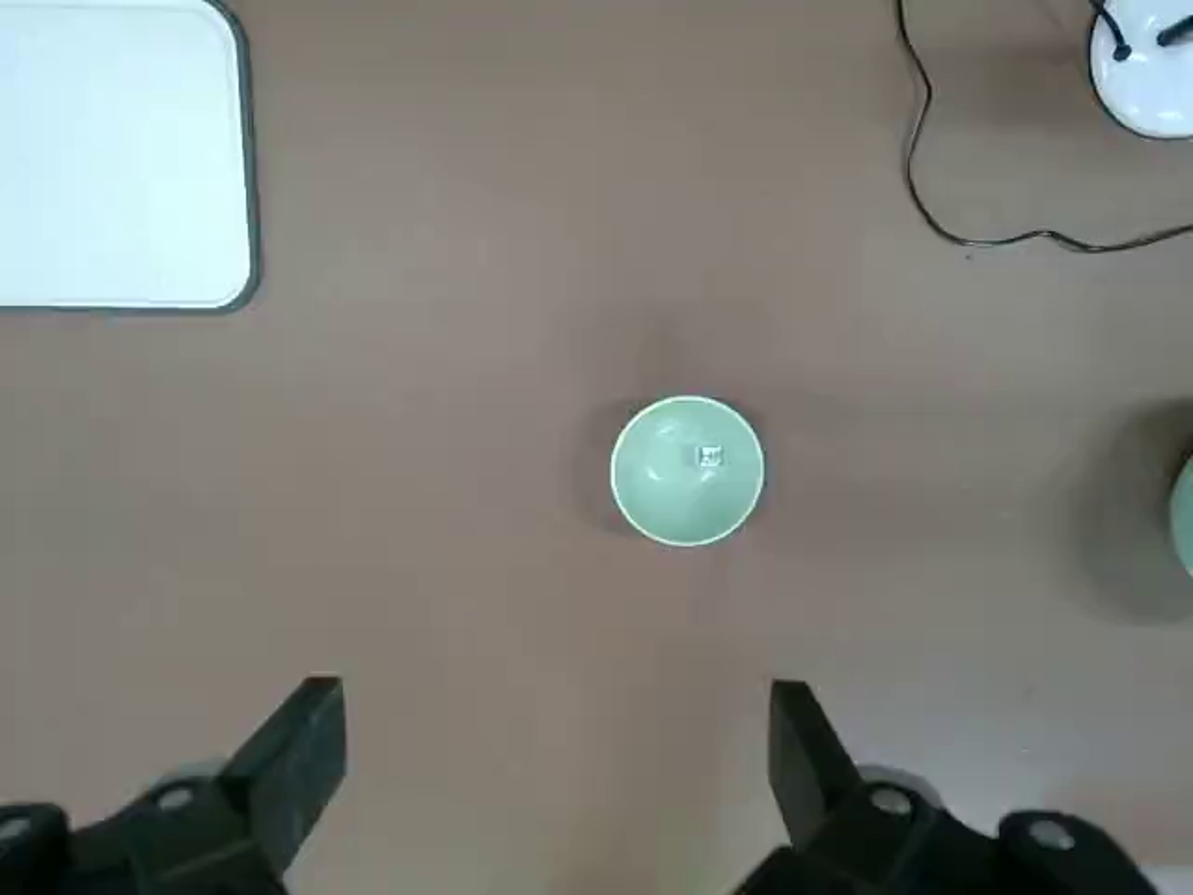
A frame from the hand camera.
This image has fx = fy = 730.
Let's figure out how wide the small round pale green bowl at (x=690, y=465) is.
~123 mm.

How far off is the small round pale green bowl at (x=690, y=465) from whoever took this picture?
~612 mm.

